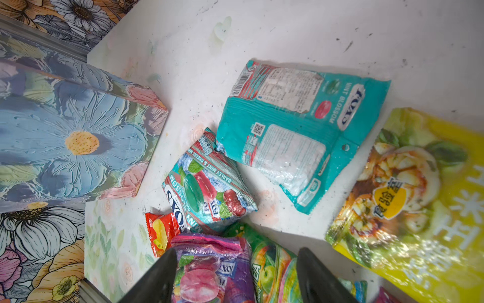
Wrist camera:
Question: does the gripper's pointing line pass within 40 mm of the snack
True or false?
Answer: False

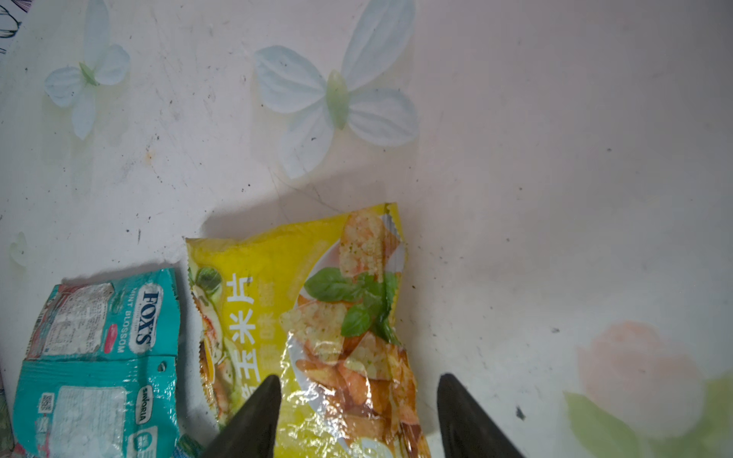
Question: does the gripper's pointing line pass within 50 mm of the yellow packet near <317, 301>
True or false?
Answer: True

